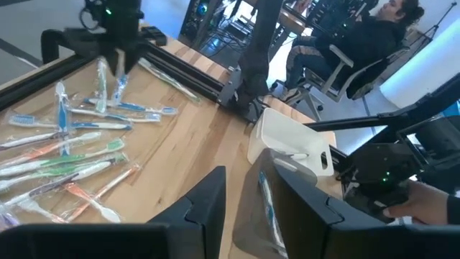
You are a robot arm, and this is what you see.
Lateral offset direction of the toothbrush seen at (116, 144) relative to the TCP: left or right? Easy: left.
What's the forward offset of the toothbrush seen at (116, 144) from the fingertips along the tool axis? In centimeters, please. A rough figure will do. 30 centimeters along the approach axis.
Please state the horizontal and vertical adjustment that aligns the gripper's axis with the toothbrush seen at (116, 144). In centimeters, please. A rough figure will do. Move the gripper 22 centimeters to the left and 11 centimeters down.
